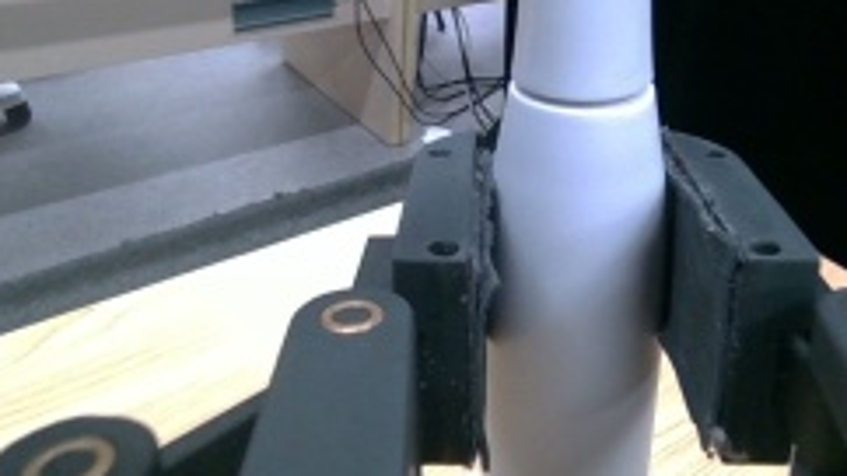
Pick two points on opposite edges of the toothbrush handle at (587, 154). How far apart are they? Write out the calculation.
Real span: about 2.1 cm
Edge pixels: (495, 151), (663, 157)
Span in the image = sqrt((663 - 495)^2 + (157 - 151)^2) = 168 px
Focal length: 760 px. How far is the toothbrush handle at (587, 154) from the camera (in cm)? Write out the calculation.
Depth = focal length * real span / span in the image = 760 * 2.1 / 168 = 9.5 cm
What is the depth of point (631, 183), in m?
0.091
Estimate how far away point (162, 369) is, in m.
0.394
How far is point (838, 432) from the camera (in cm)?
6.8
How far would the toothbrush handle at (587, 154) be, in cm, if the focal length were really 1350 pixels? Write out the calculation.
Depth = focal length * real span / span in the image = 1350 * 2.1 / 168 = 16.9 cm
